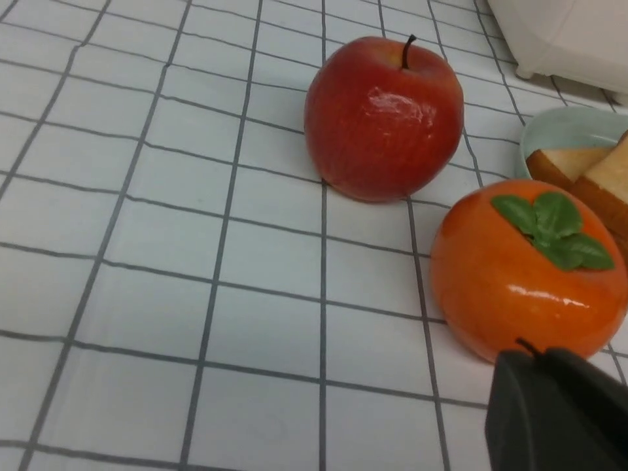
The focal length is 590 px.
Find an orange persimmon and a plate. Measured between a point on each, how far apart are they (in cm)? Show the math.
Orange persimmon: pixel (528, 267), depth: about 22.0 cm
Plate: pixel (575, 126), depth: about 40.7 cm
Difference in the image plane: about 13.6 cm
Depth difference = 40.7 - 22.0 = 18.7 cm
Distance = sqrt(difference in the image plane^2 + depth difference^2) = sqrt(13.6^2 + 18.7^2) = 23.1 cm
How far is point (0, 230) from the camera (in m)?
0.235
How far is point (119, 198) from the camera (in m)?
0.263
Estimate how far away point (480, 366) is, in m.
0.252
